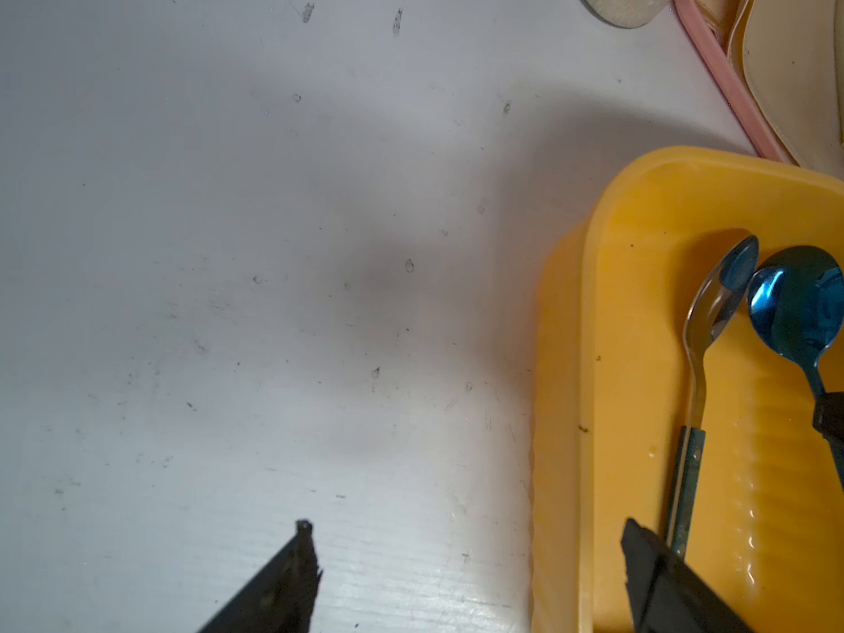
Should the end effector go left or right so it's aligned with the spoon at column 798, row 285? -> Right.
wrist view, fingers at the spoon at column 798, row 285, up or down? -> Up.
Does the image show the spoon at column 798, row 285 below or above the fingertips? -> Above.
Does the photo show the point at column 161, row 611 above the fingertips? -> No.
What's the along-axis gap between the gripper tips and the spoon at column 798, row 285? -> 10.9 cm.
